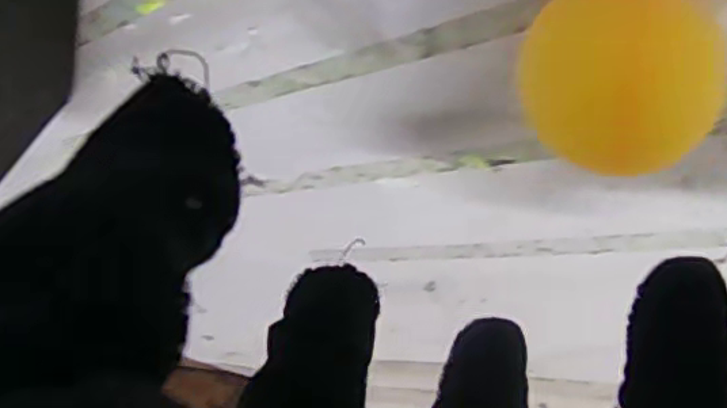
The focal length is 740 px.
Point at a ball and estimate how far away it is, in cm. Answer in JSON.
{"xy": [621, 68], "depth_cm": 13.6}
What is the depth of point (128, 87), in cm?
25.7
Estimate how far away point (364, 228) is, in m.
0.280
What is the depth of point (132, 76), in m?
0.251
